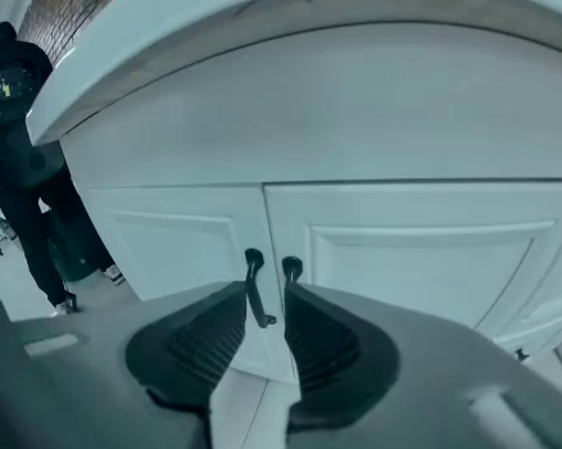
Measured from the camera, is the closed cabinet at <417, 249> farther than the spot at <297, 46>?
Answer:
Yes.
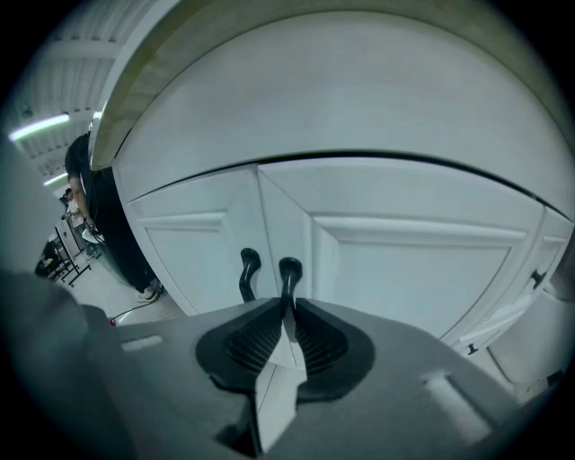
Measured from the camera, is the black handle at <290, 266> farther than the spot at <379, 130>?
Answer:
Yes.
